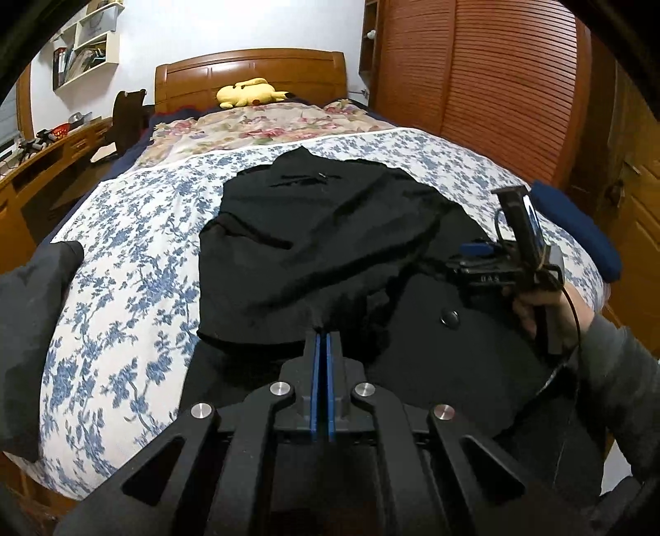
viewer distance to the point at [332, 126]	0.969 meters
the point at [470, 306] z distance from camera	0.251 meters
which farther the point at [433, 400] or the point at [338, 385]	The point at [433, 400]
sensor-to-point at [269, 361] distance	0.187 meters
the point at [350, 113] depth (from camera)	1.306 meters
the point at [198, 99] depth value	1.223 meters
